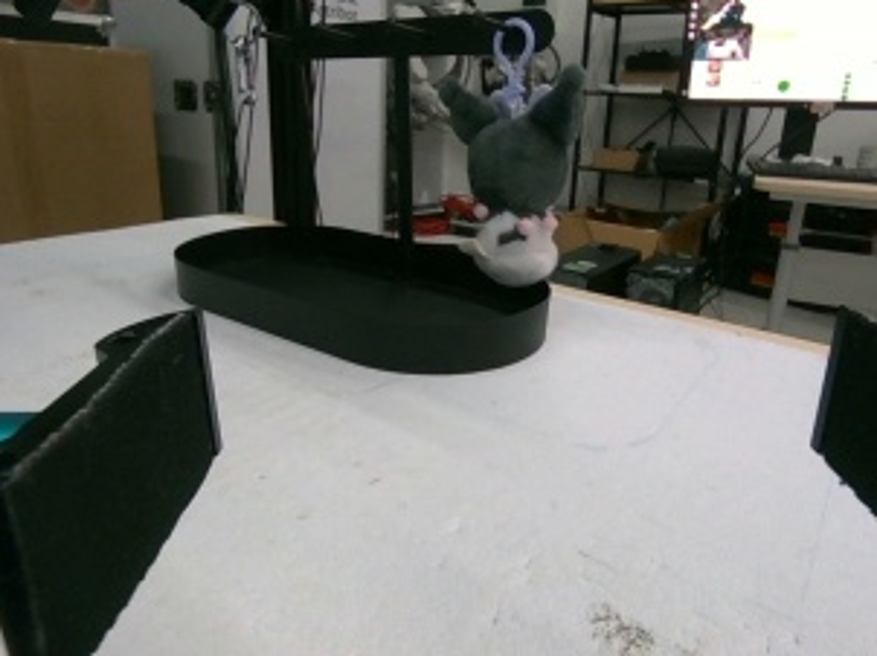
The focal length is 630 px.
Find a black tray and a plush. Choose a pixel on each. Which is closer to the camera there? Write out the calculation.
Black tray: at (384, 300), depth ≈ 46.1 cm
Plush: at (518, 140), depth ≈ 37.9 cm
Depths: 37.9 < 46.1
Closer to the camera: plush
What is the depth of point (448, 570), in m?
0.20
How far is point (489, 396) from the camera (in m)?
0.32
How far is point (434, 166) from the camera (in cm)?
346.8
